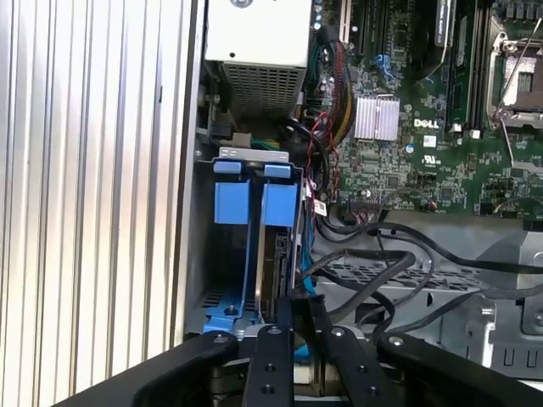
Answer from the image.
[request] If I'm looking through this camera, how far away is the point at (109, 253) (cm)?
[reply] ~36.6 cm
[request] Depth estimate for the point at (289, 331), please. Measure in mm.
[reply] ~112 mm
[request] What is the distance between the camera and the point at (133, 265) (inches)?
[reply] ~14.5 in
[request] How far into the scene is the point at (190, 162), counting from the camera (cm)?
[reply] ~20.0 cm
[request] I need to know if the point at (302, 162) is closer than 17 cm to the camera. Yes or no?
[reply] No
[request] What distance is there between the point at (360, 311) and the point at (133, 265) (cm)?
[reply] ~24.4 cm
